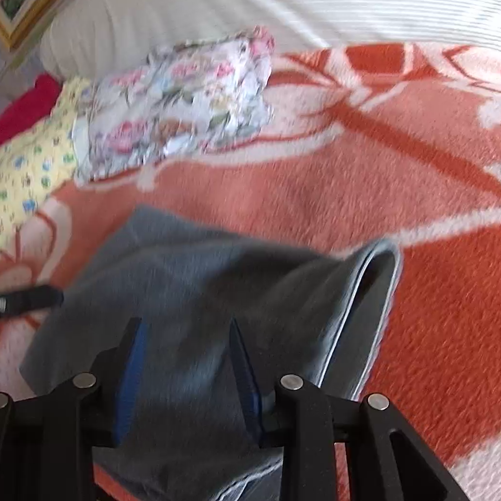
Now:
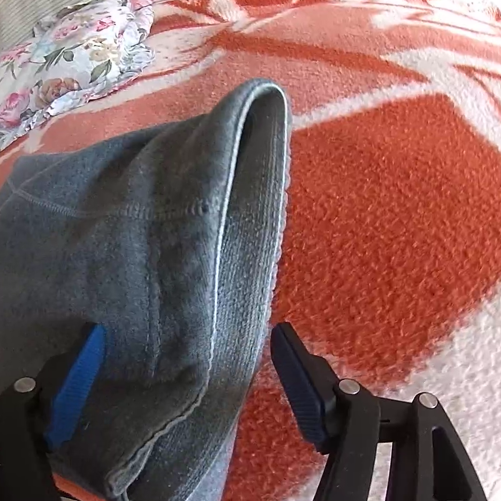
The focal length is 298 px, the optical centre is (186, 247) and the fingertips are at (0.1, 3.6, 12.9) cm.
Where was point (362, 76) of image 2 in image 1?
[465, 191]
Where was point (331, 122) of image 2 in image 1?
[433, 245]
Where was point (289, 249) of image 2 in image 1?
[377, 368]
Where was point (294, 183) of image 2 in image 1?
[394, 306]
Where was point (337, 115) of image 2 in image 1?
[439, 236]
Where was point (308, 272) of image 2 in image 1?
[386, 389]
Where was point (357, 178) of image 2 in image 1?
[442, 312]
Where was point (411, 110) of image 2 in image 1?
[500, 239]
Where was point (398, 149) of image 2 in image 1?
[481, 286]
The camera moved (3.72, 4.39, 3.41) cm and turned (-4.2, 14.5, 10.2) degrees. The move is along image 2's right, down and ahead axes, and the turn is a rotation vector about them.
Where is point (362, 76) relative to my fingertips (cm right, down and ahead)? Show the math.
Match in image 1: (465, 191)
Lens distortion: too large to triangulate
Estimated depth ≈ 19.6 cm
Right of the camera ≈ 15.5 cm
Down from the camera ≈ -15.2 cm
From the fingertips = (right, down, depth) - fingertips = (15.5, -15.2, 19.6) - (0.1, 3.6, 12.9) = (15.4, -18.8, 6.7) cm
Between the fingers? no
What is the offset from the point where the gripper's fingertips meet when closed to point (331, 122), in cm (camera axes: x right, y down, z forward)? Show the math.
Match in image 1: (433, 245)
Lens distortion: too large to triangulate
Estimated depth ≈ 18.5 cm
Right of the camera ≈ 10.6 cm
Down from the camera ≈ -9.1 cm
From the fingertips = (right, down, depth) - fingertips = (10.6, -9.1, 18.5) - (0.1, 3.6, 12.9) = (10.5, -12.7, 5.6) cm
Between the fingers? no
